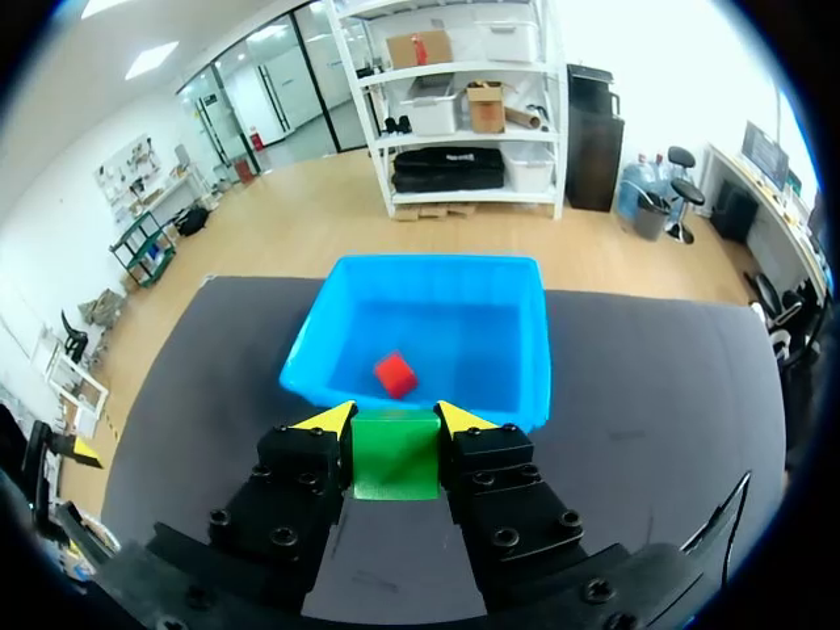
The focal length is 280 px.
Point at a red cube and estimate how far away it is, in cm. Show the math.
Pixel: (391, 370)
Edge pixels: (384, 358), (408, 393)
Size in pixels = √((408 − 384)² + (393 − 358)²) = 42 px
Physical size ≈ 4.2 cm
Distance from the camera = focal length × physical size ÷ size in pixels = 280 × 4.2 ÷ 42 = 28.0 cm
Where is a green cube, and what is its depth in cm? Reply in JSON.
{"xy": [395, 442], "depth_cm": 8.8}
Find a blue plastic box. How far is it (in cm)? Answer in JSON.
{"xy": [462, 318], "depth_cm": 31.8}
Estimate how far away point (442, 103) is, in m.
1.114
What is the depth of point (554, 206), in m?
1.554
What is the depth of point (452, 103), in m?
1.109
